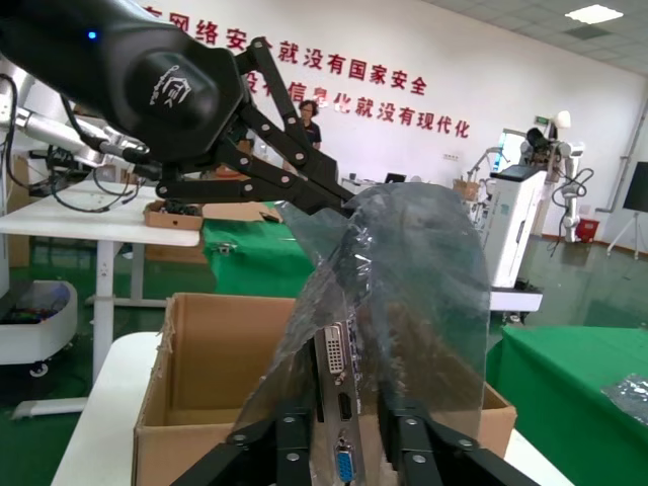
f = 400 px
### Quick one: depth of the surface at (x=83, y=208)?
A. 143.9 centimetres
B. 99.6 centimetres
A

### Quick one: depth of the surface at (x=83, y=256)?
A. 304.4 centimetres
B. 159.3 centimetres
A

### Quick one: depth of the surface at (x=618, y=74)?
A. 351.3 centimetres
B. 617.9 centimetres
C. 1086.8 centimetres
B

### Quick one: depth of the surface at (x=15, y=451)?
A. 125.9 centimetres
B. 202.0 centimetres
A

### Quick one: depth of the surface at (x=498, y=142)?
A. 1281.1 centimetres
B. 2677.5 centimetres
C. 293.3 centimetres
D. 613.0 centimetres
D

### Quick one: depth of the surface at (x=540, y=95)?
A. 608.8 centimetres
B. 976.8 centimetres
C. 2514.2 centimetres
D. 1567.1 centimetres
A

